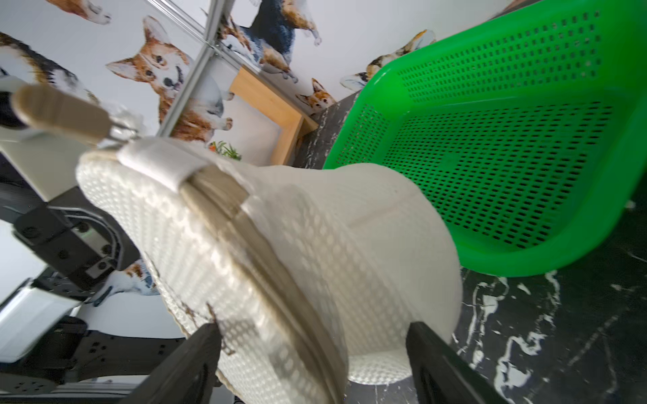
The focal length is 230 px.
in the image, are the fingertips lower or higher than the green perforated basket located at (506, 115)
lower
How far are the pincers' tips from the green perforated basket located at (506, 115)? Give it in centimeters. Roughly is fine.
38
